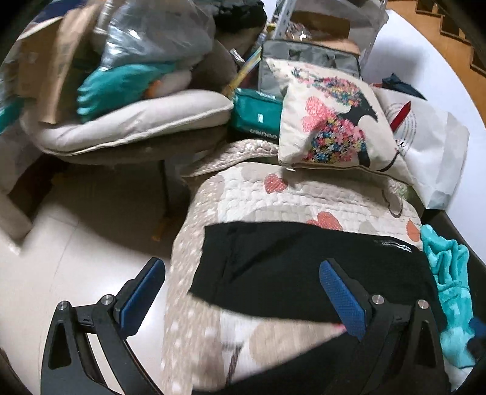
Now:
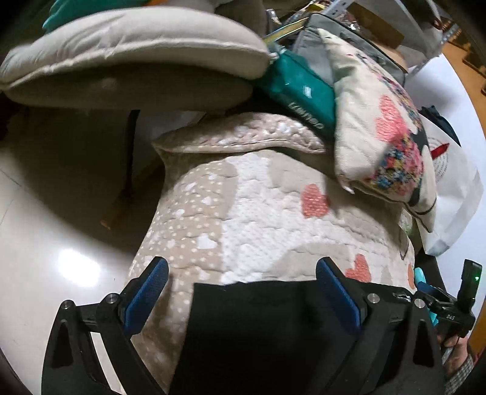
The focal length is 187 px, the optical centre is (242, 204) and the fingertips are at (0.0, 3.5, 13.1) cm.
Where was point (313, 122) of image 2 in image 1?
[269, 136]
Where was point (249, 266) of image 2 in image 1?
[231, 218]
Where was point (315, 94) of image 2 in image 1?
[267, 116]
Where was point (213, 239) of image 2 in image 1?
[214, 210]
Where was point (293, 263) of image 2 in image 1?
[258, 215]
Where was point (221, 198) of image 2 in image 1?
[216, 192]
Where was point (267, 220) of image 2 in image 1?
[241, 197]
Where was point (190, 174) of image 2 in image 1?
[201, 186]
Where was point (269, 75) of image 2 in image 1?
[233, 117]
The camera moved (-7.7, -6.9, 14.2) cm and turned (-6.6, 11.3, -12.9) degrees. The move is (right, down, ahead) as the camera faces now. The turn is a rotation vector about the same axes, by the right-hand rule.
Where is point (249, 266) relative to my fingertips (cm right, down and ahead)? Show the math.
Match in image 1: (231, 218)
Lens distortion: small
Without the rotation = (231, 218) rotated by (6.6, -11.3, 12.9) degrees = (193, 190)
Disparity in y = 190 - 266 = -76 px
Pixels from centre = 190 - 204 = -14 px
Depth = (focal length * move down - pixels from centre * move ahead) / disparity = (187 * (-6.9) - (-14) * 14.2) / (-76) = (-1290.3 - (-198.8)) / (-76) = -1091.5 / (-76) = 14.4 cm
Right of the camera ≈ 0.5 cm
Down from the camera ≈ 4.9 cm
From the fingertips = (right, down, depth) - fingertips = (0.5, 4.9, 14.4) - (0.0, 3.5, 13.1) = (0.5, 1.4, 1.3) cm
If I closed now, would that point be between the fingertips? maybe
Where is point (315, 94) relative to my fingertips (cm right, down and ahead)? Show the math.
Match in image 1: (267, 116)
Lens distortion: too large to triangulate
Depth by eye ≈ 22.3 cm
Right of the camera ≈ 10.7 cm
Down from the camera ≈ -16.1 cm
From the fingertips = (right, down, depth) - fingertips = (10.7, -16.1, 22.3) - (0.0, 3.5, 13.1) = (10.7, -19.6, 9.2) cm
If I closed now, would that point be between the fingertips? no
